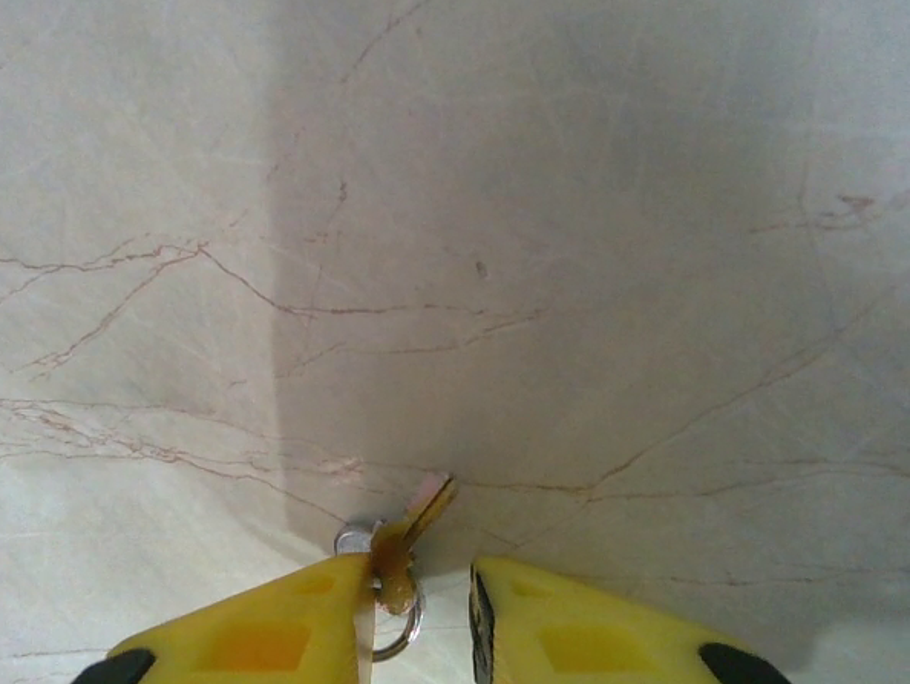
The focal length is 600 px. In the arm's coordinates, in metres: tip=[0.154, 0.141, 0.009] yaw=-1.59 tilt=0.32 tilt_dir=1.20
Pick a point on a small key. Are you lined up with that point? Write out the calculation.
Small key: at (412, 528)
Going straight down, the gripper lands at: (422, 584)
Error right in the picture ~ -0.001 m
Error up in the picture ~ 0.009 m
Picture right, in the arm's axes = (cos(yaw), sin(yaw)) = (cos(-1.59), sin(-1.59)) = (-0.019, -1.000)
Picture up, in the arm's axes = (-sin(yaw), cos(yaw)) = (1.000, -0.019)
Move = error right * picture right + error up * picture up = -0.001 * (-0.019, -1.000) + 0.009 * (1.000, -0.019) = (0.009, 0.001) m
New position = tip + move = (0.154, 0.141) + (0.009, 0.001) = (0.163, 0.142) m
Length of the move = sqrt(0.009**2 + 0.001**2) = 0.009 m
Lined up (within 0.02 m)? 0.009 < 0.02, so yes
